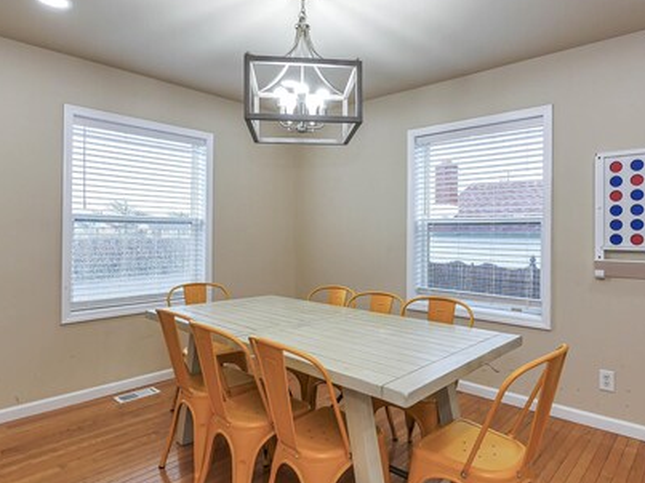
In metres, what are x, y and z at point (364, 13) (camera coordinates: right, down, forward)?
(0.26, -1.37, 2.59)

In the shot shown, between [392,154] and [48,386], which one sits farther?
[392,154]

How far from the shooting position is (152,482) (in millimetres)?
2353

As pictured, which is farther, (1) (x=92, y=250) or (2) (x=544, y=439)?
(1) (x=92, y=250)

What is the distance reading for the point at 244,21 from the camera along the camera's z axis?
273 cm

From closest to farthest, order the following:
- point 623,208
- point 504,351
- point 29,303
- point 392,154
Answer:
point 504,351 < point 623,208 < point 29,303 < point 392,154

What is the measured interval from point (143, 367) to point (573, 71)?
13.3 feet

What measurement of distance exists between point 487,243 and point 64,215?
3.26 metres

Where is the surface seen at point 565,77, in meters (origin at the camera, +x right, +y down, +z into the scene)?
(1.74, -1.17, 2.99)

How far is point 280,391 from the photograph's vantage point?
66.6 inches

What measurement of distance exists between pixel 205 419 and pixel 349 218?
259 cm

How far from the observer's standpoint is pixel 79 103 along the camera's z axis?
3.41 m

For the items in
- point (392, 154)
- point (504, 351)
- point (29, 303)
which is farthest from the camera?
point (392, 154)

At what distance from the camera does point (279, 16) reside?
8.71 feet

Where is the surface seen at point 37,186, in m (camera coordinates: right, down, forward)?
(-2.02, -0.40, 3.24)

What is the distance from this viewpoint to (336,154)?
4.49 metres

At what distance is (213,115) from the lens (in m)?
4.21

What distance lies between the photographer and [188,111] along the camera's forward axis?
404 cm

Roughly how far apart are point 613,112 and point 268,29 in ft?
7.69

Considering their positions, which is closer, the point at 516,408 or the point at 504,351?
the point at 504,351

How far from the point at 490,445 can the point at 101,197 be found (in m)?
3.27

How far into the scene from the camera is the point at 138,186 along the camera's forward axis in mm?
3777

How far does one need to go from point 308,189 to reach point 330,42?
198cm
